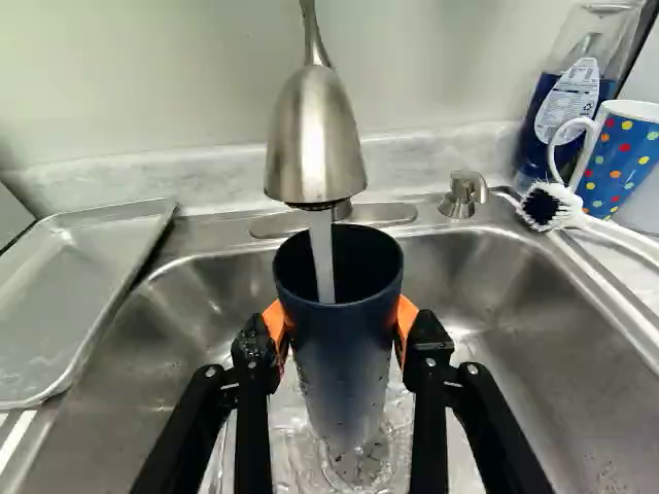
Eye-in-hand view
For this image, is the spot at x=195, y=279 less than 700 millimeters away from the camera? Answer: Yes
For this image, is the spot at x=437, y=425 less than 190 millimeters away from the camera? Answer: Yes
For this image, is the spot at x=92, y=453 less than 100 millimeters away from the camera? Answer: No
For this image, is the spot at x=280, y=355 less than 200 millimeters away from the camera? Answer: Yes
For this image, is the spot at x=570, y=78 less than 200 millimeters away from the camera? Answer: No
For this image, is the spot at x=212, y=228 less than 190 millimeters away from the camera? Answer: No
